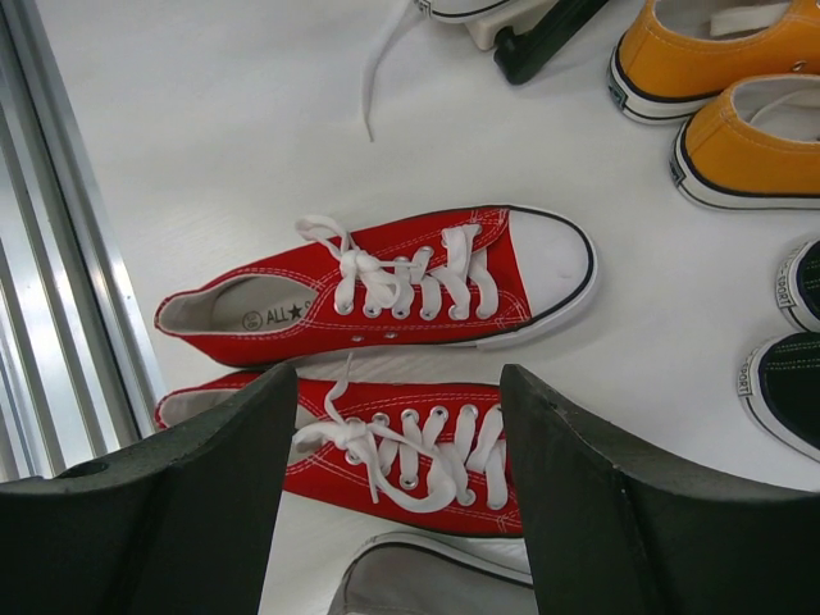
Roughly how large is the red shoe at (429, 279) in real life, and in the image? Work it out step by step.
True size ≈ 23.8 cm
Endpoints: (165, 300), (595, 267)
Size in the image = √((595 - 165)² + (300 - 267)²) = 431 px
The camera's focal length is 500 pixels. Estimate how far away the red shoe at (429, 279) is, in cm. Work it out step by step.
Distance from the camera = focal length × true size / size in the image = 500 × 23.8 / 431 = 27.6 cm
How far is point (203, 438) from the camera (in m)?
0.09
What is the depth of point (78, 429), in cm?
33.5
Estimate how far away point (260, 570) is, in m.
0.11
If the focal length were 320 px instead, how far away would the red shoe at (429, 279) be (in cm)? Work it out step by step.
Distance from the camera = focal length × true size / size in the image = 320 × 23.8 / 431 = 17.7 cm
